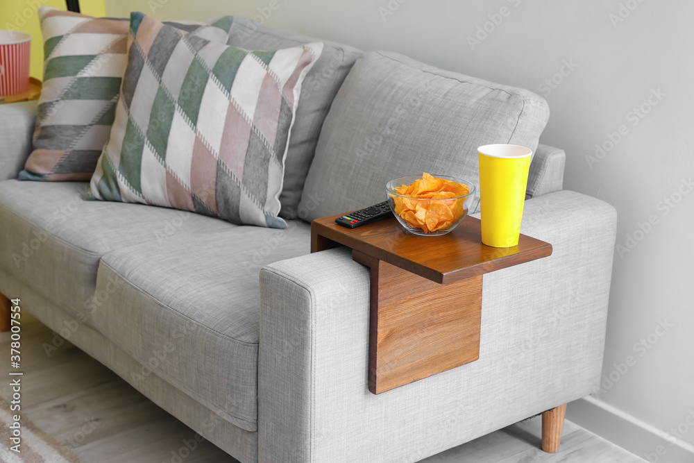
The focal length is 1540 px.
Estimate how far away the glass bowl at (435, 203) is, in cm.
269.7
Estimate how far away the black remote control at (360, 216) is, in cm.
277.8
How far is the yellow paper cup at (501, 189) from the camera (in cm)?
263.7
